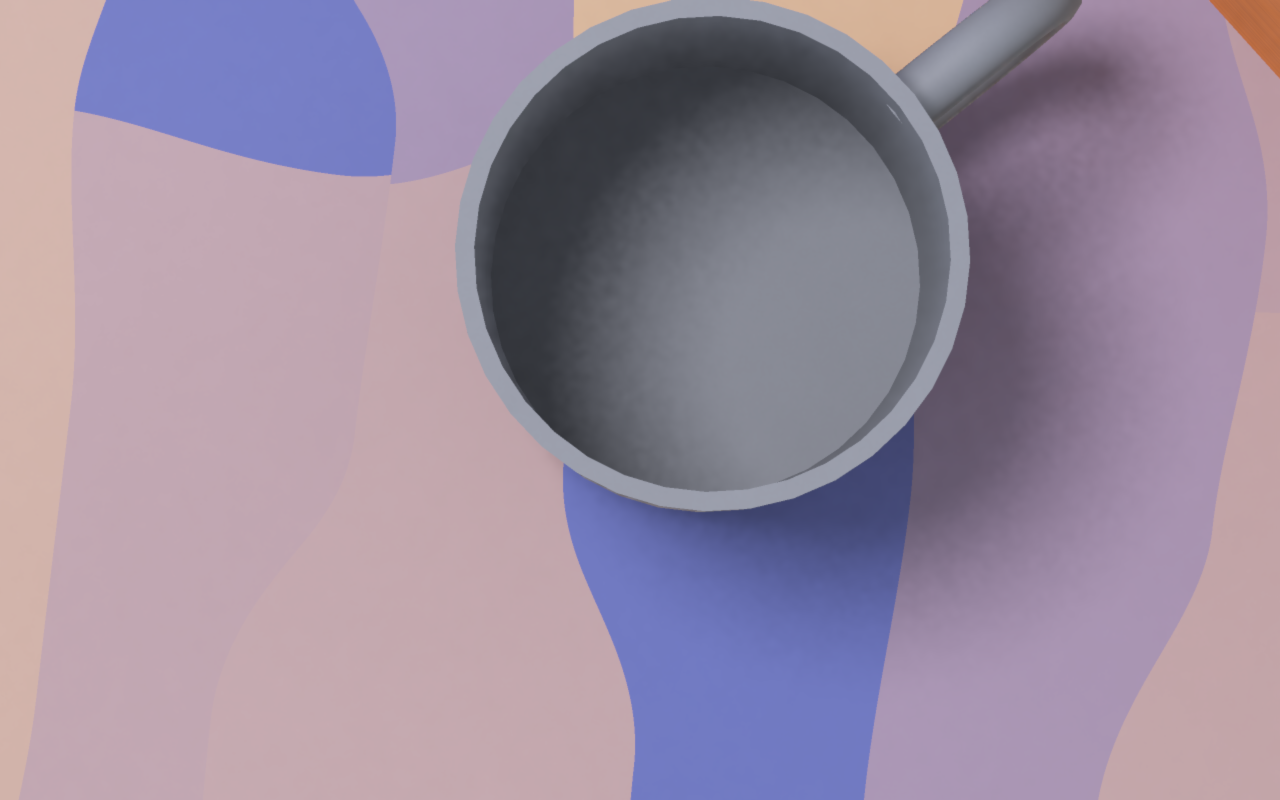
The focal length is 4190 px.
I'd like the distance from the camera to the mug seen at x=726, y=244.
Approximately 29 inches
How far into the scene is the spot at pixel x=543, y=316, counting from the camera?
Approximately 29 inches
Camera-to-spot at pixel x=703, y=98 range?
Approximately 29 inches
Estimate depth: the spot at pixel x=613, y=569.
Approximately 29 inches
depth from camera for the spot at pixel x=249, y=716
Approximately 29 inches
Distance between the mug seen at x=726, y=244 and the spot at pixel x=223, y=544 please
Approximately 4 inches
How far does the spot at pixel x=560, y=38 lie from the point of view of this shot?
Approximately 29 inches
